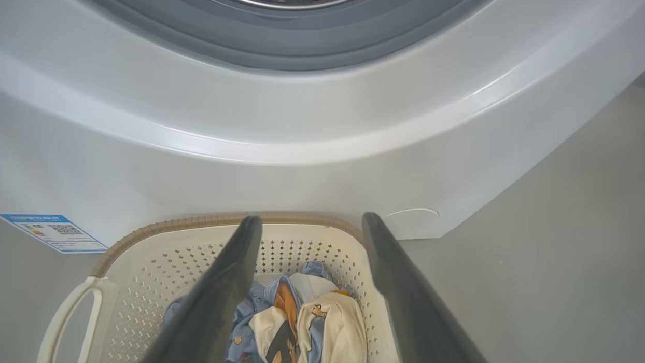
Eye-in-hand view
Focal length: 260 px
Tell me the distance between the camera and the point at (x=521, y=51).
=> Around 7.3 inches.
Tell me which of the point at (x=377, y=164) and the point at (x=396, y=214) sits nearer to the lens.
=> The point at (x=377, y=164) is in front.
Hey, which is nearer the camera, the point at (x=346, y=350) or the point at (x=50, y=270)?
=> The point at (x=346, y=350) sits closer.
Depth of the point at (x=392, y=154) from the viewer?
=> The depth is 9.6 inches.
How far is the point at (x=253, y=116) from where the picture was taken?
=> About 8.3 inches from the camera.
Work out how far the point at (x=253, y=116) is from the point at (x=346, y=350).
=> Around 9.9 inches.
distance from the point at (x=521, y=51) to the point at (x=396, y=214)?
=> Around 9.0 inches.
